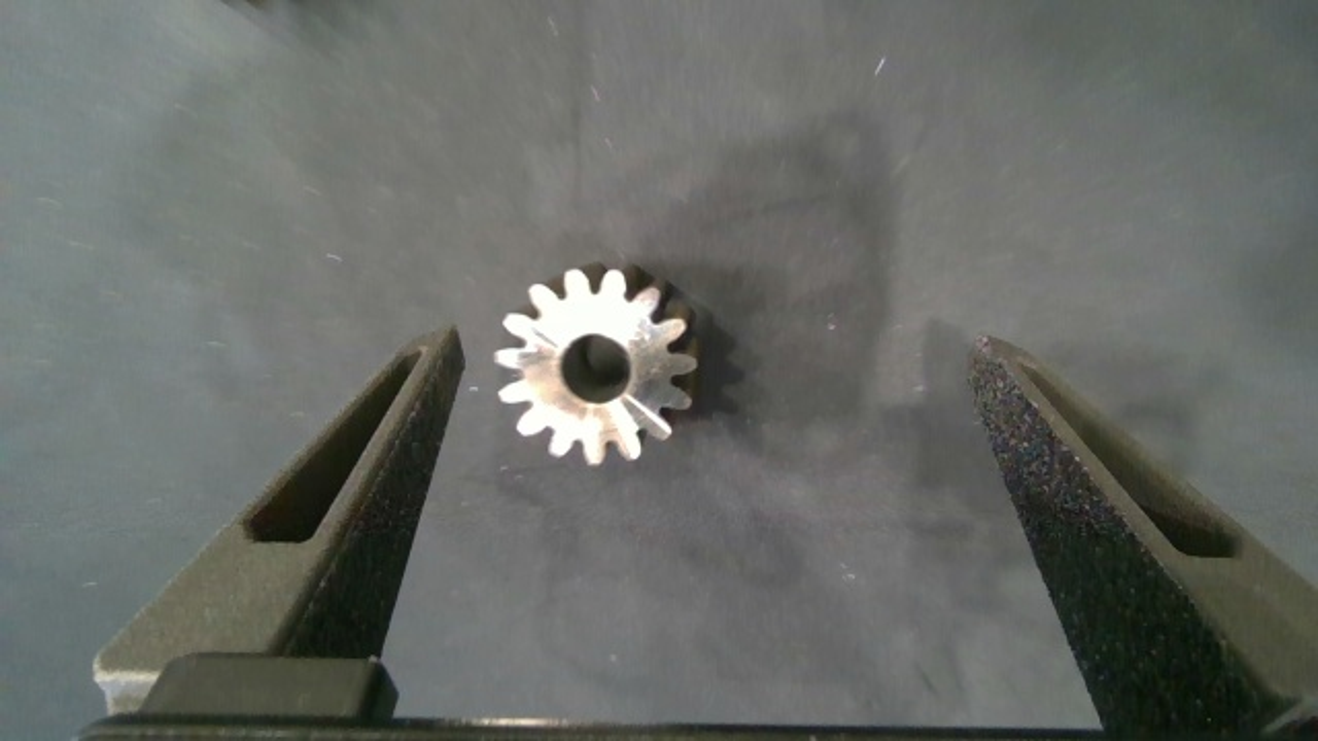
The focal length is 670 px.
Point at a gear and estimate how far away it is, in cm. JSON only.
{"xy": [598, 367], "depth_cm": 14.4}
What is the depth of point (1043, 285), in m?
0.15
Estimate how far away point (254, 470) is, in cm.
17.5
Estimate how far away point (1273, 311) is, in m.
0.15
